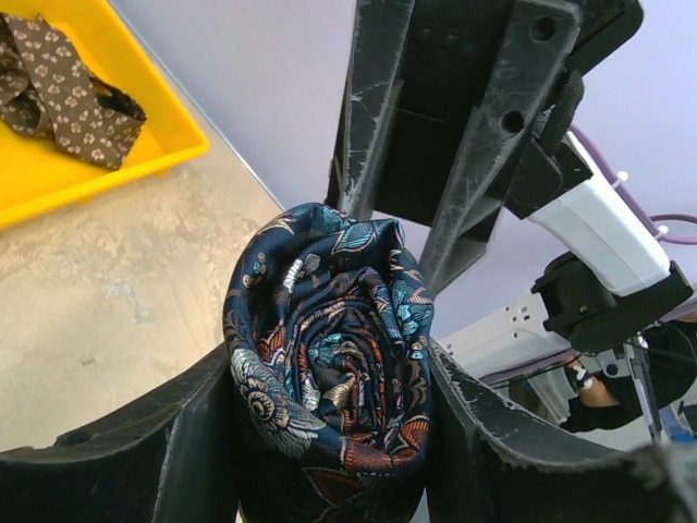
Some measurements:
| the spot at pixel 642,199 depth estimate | 0.685 meters |
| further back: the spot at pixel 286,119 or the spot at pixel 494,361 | The spot at pixel 286,119 |
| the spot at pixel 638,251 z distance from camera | 0.389 meters |
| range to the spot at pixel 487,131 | 0.161 meters |
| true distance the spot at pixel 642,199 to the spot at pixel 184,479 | 0.776 meters |
